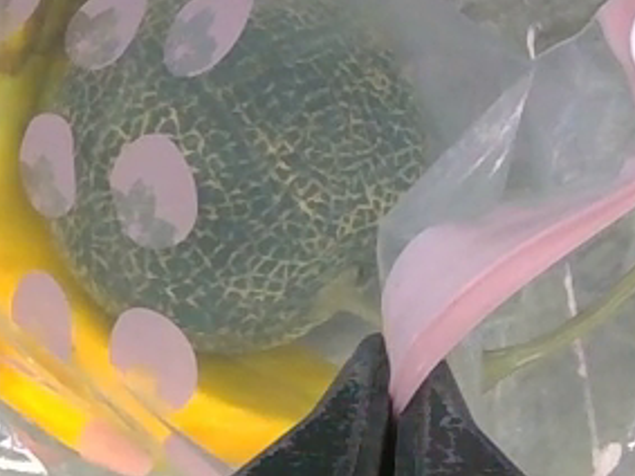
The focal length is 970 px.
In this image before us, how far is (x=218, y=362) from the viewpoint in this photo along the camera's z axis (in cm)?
27.7

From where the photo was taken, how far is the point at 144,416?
0.963 ft

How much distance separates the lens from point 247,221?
0.864 ft

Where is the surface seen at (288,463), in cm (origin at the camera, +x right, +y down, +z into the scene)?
(-0.3, 2.2, 9.5)

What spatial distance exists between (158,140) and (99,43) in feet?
0.128

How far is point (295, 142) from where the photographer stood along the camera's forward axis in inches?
10.30

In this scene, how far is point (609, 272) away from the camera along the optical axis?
40.6 cm

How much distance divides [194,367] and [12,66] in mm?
107

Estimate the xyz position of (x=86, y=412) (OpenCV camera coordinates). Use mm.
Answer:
(-71, 55, 315)

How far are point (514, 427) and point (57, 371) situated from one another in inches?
7.60

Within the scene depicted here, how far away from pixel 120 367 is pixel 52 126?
7.1 cm

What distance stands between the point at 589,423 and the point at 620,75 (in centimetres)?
27.7

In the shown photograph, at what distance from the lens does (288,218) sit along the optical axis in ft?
0.859

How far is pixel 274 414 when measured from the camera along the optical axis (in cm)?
27.7

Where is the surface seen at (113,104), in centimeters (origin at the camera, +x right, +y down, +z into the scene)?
(-5.5, -3.7, 27.7)

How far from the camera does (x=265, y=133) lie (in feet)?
0.863

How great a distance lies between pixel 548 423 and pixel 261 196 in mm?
206

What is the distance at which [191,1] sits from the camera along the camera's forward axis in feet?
0.941
